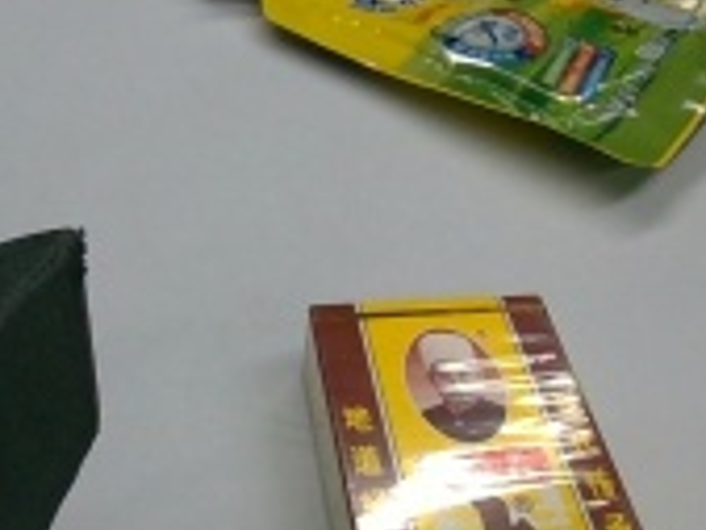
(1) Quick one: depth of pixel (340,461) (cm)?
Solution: 18.4 centimetres.
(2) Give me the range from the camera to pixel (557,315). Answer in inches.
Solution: 10.1 inches.
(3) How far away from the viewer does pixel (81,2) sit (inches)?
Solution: 14.2 inches.
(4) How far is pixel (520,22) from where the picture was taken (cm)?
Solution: 33.8 centimetres.
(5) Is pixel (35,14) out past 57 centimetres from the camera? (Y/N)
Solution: N.
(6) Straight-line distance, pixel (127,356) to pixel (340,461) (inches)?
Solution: 2.8 inches.
